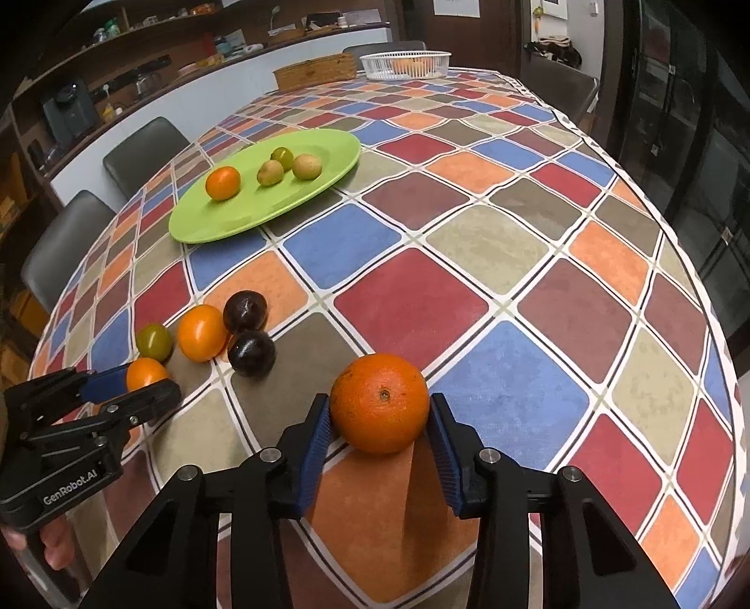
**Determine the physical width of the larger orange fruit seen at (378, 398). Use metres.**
0.039

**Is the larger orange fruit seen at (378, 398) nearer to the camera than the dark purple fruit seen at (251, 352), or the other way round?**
larger orange fruit

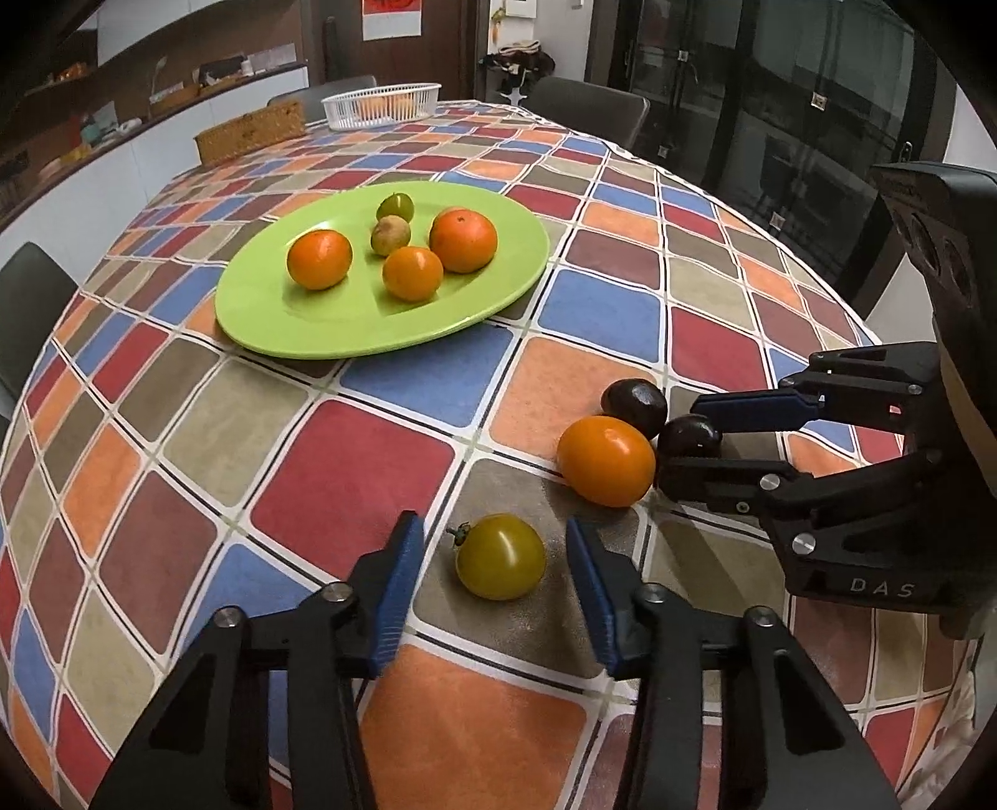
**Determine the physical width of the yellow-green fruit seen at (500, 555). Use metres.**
0.027

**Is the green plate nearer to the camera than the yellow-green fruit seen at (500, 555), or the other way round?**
yellow-green fruit

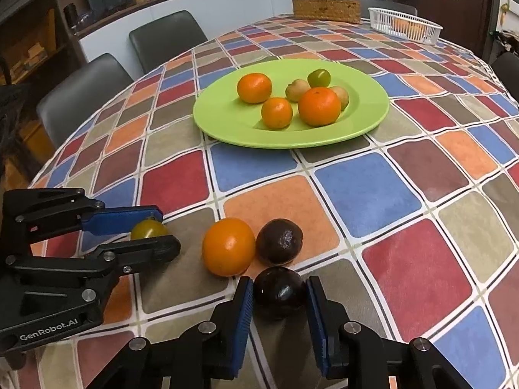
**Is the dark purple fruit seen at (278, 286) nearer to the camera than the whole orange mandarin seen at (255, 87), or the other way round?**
dark purple fruit

